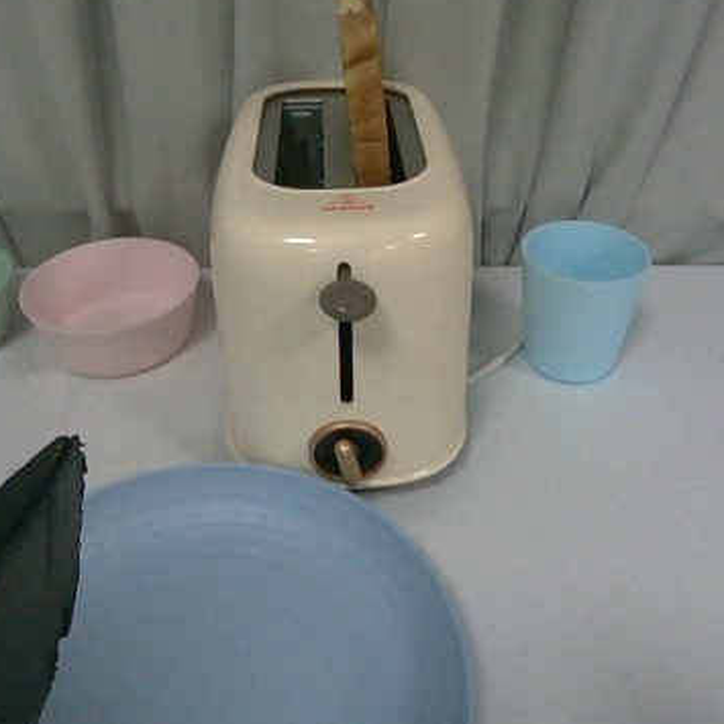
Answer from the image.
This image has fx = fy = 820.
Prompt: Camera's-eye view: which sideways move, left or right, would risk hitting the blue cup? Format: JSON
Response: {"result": "right"}

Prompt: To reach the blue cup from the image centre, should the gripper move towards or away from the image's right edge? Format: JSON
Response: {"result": "towards"}

